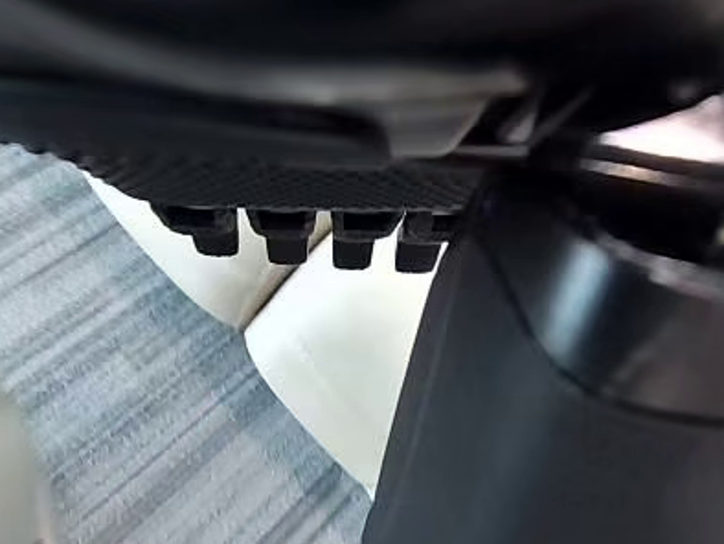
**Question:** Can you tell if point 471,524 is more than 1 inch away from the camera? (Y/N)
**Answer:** Y

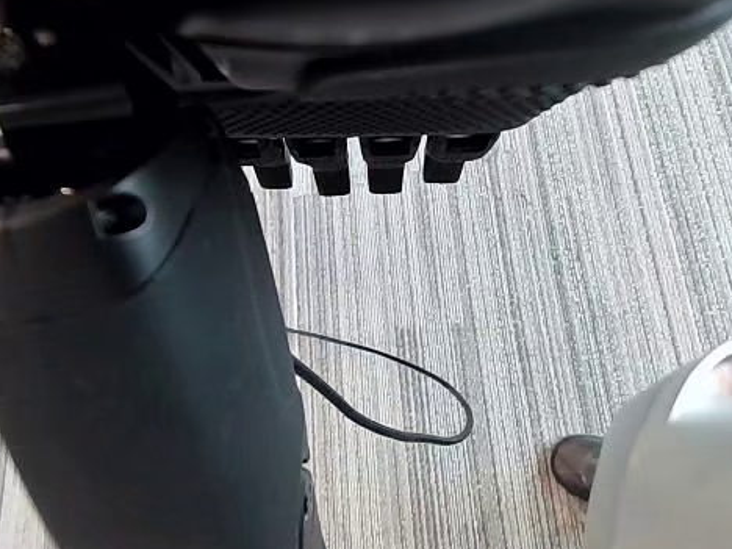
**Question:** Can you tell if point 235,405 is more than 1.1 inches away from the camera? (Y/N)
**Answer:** Y

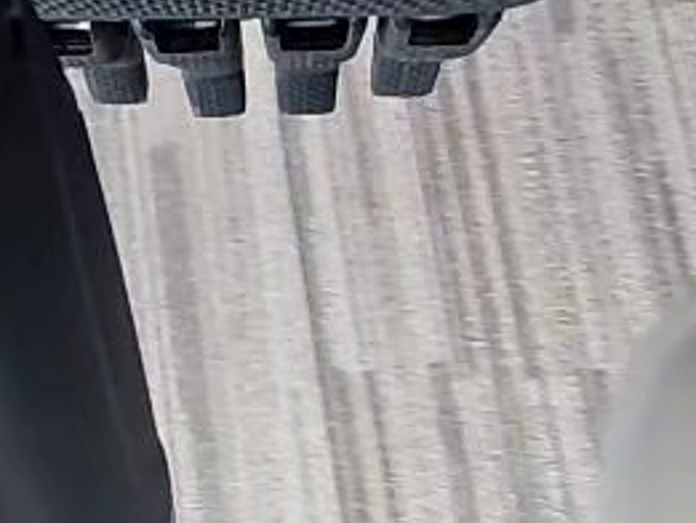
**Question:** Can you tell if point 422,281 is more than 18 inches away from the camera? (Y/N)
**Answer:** Y

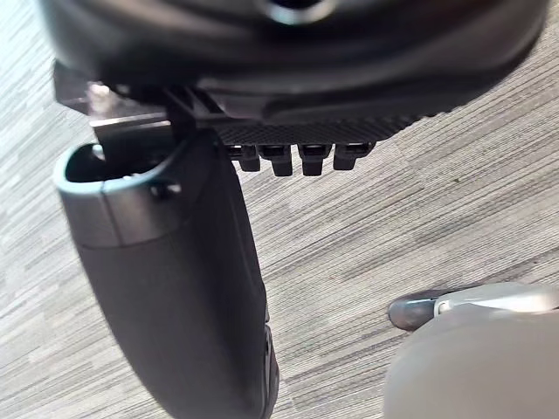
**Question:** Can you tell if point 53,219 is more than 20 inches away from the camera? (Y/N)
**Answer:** Y

